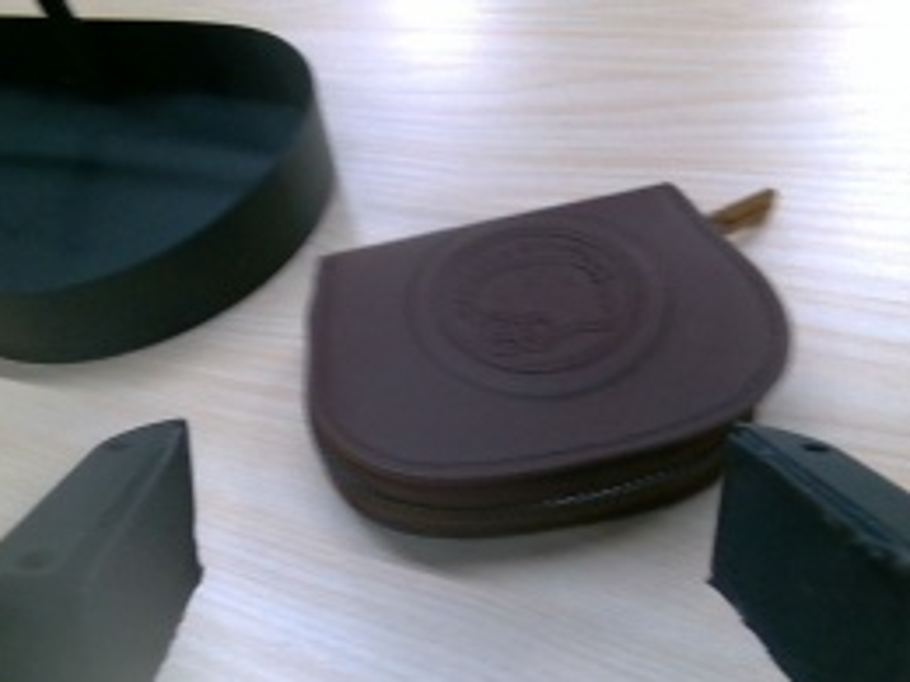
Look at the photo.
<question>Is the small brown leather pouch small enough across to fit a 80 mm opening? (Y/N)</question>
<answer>N.</answer>
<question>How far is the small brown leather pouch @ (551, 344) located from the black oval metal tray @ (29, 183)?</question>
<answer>That's roughly 238 mm.</answer>
